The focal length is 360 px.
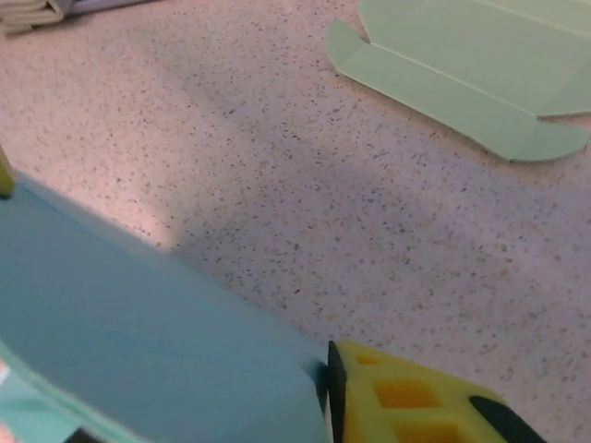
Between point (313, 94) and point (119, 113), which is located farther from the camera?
point (119, 113)

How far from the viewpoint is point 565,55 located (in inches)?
10.49

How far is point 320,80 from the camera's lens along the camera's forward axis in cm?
29.9

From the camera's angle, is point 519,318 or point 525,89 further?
point 525,89

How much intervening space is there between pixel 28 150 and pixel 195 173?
0.542 feet

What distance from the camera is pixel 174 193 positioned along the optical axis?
0.267 m

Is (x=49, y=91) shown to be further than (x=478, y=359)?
Yes

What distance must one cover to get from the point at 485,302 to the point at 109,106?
1.103 feet

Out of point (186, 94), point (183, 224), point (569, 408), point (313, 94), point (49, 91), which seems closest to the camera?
point (569, 408)

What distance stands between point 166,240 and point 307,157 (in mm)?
116

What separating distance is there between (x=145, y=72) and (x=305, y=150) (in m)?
0.188

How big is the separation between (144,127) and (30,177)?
0.327 feet

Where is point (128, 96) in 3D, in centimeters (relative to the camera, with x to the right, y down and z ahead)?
(-15.3, -11.7, 32.7)

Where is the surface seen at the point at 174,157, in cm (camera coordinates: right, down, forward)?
(-9.7, -5.3, 28.4)

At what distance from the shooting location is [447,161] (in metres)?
0.245

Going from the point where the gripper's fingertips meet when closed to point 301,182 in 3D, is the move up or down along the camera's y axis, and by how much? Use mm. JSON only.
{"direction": "up", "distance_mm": 65}

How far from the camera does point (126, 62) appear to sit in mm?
351

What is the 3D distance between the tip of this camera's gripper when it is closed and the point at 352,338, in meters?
0.116

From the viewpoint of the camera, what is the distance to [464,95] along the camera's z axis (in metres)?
0.258

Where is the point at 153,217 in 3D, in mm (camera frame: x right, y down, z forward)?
(-103, -6, 260)

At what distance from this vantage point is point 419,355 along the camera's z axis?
0.192m

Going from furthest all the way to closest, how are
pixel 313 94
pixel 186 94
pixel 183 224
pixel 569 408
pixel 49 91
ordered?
pixel 49 91, pixel 186 94, pixel 313 94, pixel 183 224, pixel 569 408

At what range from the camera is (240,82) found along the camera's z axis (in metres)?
0.312

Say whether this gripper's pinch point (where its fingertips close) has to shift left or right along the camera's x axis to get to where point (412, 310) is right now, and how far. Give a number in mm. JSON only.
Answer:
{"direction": "right", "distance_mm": 64}

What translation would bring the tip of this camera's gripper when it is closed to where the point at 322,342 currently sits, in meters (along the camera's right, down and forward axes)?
(0.013, 0.032, 0.110)

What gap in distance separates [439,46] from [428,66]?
0.093 ft

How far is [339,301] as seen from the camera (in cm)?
21.2
